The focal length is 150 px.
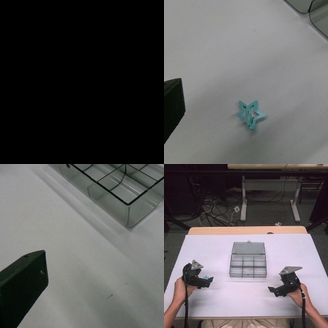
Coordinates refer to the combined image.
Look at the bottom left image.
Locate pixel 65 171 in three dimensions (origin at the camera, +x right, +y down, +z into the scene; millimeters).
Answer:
(-20, -96, 197)

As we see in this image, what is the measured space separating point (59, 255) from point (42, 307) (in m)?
0.053

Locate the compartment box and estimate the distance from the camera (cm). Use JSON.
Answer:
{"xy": [126, 187], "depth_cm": 18.9}

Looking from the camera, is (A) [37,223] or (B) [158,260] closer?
(B) [158,260]

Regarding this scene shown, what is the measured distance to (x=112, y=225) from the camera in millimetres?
168

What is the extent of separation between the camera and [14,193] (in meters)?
0.229

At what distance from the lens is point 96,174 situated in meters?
0.213

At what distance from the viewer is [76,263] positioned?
15.5 centimetres

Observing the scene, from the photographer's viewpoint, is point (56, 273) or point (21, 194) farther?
point (21, 194)

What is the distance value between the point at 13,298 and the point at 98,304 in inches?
3.31

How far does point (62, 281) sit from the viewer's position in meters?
0.150

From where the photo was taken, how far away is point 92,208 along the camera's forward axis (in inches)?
7.33

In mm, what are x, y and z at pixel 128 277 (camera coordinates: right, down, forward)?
(44, 30, 136)

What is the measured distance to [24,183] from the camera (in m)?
0.236

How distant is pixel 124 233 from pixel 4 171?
0.223 metres

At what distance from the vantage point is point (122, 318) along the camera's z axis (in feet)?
0.400

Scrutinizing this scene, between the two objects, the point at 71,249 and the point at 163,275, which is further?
the point at 71,249

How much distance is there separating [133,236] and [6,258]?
0.141m
